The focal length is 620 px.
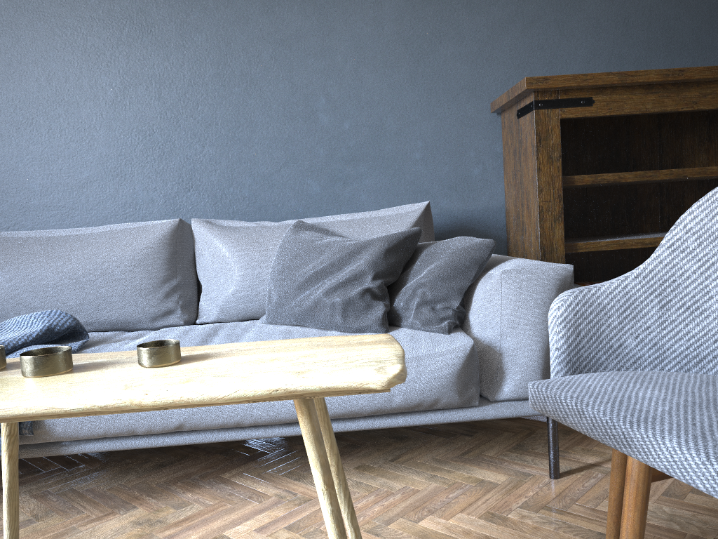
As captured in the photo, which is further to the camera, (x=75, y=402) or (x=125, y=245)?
(x=125, y=245)

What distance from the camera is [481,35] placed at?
97.2 inches

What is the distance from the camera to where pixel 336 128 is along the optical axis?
97.5 inches

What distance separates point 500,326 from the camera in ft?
5.55

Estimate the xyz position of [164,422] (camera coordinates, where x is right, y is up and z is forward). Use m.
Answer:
(-0.49, -0.36, 1.57)

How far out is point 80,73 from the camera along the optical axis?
2414 mm

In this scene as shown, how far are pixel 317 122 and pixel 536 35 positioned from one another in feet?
3.08

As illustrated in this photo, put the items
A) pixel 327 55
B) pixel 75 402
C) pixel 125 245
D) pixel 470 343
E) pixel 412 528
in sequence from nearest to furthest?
pixel 75 402
pixel 412 528
pixel 470 343
pixel 125 245
pixel 327 55

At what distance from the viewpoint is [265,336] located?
1839mm

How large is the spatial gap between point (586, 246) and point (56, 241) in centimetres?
184

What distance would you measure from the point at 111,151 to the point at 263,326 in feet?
3.37

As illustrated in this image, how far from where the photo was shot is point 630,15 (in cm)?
249

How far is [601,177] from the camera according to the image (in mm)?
2146

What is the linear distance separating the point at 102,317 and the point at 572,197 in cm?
183

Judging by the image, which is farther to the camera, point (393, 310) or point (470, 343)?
point (393, 310)

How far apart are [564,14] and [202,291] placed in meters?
1.78

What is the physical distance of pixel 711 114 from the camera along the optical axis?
2.49 m

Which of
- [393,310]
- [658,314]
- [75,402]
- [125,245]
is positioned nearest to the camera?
[75,402]

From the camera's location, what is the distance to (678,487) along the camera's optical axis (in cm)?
161

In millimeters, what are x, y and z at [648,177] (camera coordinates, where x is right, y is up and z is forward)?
(1004, 351, 2154)

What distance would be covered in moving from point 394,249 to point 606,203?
1.14 m

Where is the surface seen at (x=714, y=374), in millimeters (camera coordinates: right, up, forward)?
(683, -182, 1196)

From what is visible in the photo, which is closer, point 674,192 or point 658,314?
point 658,314
